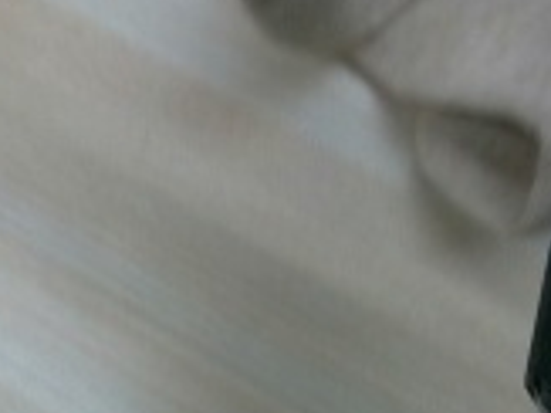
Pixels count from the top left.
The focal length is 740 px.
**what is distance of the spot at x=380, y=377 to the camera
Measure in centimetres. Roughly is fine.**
16

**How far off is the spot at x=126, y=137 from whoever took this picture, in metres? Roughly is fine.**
0.16

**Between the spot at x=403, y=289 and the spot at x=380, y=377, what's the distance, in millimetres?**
20

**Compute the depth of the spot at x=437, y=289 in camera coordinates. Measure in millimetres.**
167

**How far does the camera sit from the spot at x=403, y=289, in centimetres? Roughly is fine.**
17

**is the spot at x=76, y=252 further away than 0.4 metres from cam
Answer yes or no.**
No.

